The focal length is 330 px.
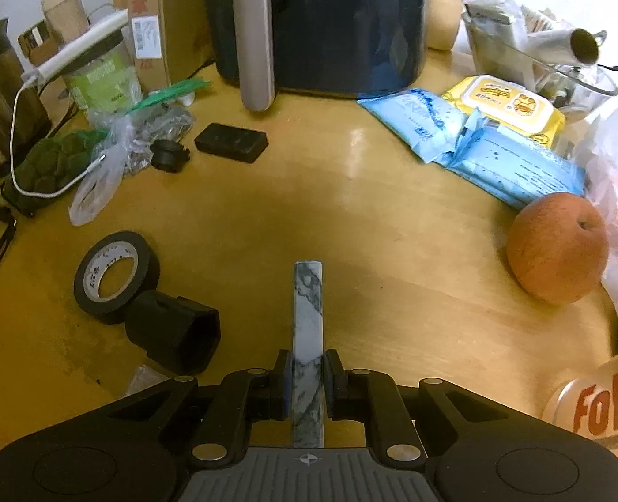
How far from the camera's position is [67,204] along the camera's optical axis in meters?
0.290

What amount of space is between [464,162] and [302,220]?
0.143m

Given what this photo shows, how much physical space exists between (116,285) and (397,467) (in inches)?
9.78

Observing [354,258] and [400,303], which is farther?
[354,258]

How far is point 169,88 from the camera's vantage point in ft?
1.096

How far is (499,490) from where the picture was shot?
37 mm

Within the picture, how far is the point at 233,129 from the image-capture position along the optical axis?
30.1 centimetres

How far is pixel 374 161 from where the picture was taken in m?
0.286

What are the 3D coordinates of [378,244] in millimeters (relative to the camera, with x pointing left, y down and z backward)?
(-50, -5, -236)

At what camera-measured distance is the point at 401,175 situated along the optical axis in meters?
0.275

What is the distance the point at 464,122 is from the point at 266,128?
0.197 meters

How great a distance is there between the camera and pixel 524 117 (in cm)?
26.1

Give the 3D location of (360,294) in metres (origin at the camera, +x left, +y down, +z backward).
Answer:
(-0.034, 0.028, -0.214)

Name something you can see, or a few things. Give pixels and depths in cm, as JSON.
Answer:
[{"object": "wooden table", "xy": [356, 219], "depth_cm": 25.0}, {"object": "flat black box", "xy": [231, 142], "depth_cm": 29.2}, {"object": "orange fruit", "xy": [557, 248], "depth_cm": 16.4}, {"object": "grey marble-patterned bar", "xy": [308, 316], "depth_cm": 14.0}, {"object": "black hollow block", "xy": [175, 338], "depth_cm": 16.1}, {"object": "black tape roll", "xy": [115, 277], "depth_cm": 23.4}]

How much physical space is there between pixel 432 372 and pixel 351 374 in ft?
0.344

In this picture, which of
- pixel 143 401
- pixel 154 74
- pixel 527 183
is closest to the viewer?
pixel 143 401

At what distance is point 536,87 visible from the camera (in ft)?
0.883
